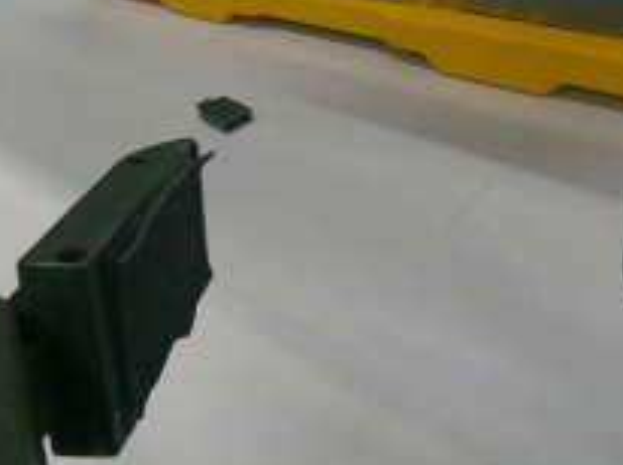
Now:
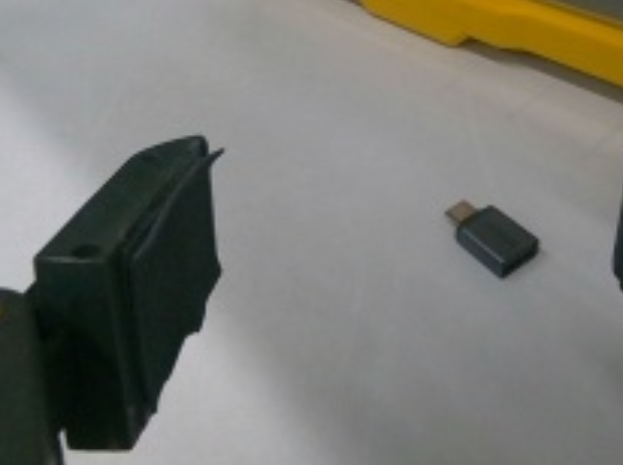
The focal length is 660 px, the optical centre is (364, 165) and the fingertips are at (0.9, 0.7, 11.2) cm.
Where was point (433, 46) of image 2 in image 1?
[212, 25]
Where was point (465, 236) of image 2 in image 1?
[204, 113]
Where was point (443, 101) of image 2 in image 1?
[211, 53]
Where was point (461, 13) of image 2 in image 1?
out of view
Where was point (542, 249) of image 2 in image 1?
[254, 115]
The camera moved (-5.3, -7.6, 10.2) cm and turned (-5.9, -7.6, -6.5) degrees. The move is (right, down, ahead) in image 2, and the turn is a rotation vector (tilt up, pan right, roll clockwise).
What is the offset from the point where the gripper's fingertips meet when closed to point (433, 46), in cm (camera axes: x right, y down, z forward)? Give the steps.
In image 1: (212, 25)
Lens distortion: small
With the camera's turn undone = (212, 25) rotated by (5.9, 7.6, 6.5) degrees = (320, -56)
Parallax in x = 320 - 433 = -113 px
Pixels from centre = 320 - 364 = -44 px
Depth = (focal length * move right - pixels from centre * move ahead) / parallax = (660 * (-5.3) - (-44) * 10.2) / (-113) = (-3498 - (-448.8)) / (-113) = -3049.2 / (-113) = 27.0 cm
Right of the camera = (x - centre x) * depth / focal length = (433 - 364) * 27.0 / 660 = 2.8 cm
Down from the camera = (y - centre y) * depth / focal length = (46 - 165) * 27.0 / 660 = -4.9 cm
From the fingertips = (right, down, depth) - fingertips = (2.8, -4.9, 27.0) - (0.9, 0.7, 11.2) = (1.9, -5.6, 15.8) cm
Is that point where the fingertips would close? no
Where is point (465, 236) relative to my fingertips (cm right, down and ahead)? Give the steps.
In image 1: (204, 113)
Lens distortion: small
With the camera's turn undone = (204, 113) rotated by (5.9, 7.6, 6.5) degrees = (303, 33)
Parallax in y = 33 - 236 = -203 px
Pixels from centre = 33 - 165 = -132 px
Depth = (focal length * move down - pixels from centre * move ahead) / parallax = (660 * (-7.6) - (-132) * 10.2) / (-203) = (-5016 - (-1346.4)) / (-203) = -3669.6 / (-203) = 18.1 cm
Right of the camera = (x - centre x) * depth / focal length = (465 - 364) * 18.1 / 660 = 2.8 cm
Down from the camera = (y - centre y) * depth / focal length = (236 - 165) * 18.1 / 660 = 1.9 cm
From the fingertips = (right, down, depth) - fingertips = (2.8, 1.9, 18.1) - (0.9, 0.7, 11.2) = (1.9, 1.2, 6.9) cm
Is that point where the fingertips would close? no
